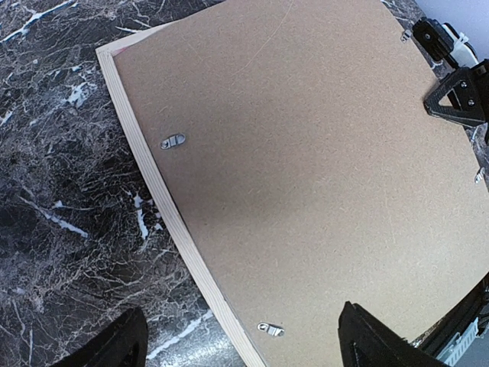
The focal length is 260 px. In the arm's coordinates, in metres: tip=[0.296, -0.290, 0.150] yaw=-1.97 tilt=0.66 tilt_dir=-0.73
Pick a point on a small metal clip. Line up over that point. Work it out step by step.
Small metal clip: at (273, 330)
Spot straight below the gripper: (206, 276)
Offset right in the image ≈ 0.061 m
Offset up in the image ≈ -0.055 m
Image right, in the arm's axes = (cos(yaw), sin(yaw)) = (cos(-1.97), sin(-1.97)) = (-0.389, -0.921)
Image up, in the arm's axes = (-sin(yaw), cos(yaw)) = (0.921, -0.389)
Move = offset right × image right + offset up × image up = 0.061 × (-0.389, -0.921) + (-0.055) × (0.921, -0.389) = (-0.074, -0.035) m
Goal = tip + move = (0.296, -0.290) + (-0.074, -0.035) = (0.222, -0.325) m
Distance to move = √((-0.074)² + (-0.035)²) = 0.082 m
Lined up before the move (within 0.02 m)? 0.082 ≥ 0.02, so no
